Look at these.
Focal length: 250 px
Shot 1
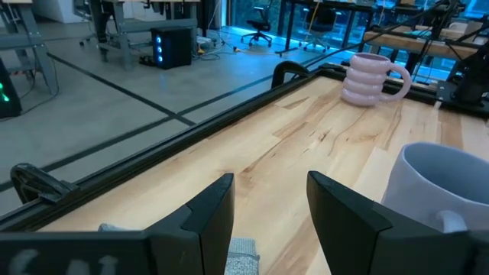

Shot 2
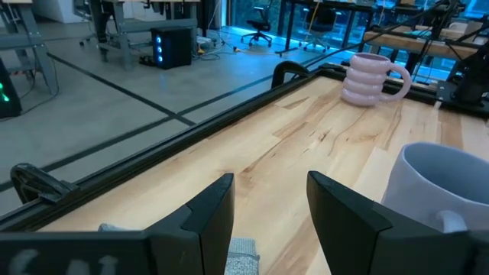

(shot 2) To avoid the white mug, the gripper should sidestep left.
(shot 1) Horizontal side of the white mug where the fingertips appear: left
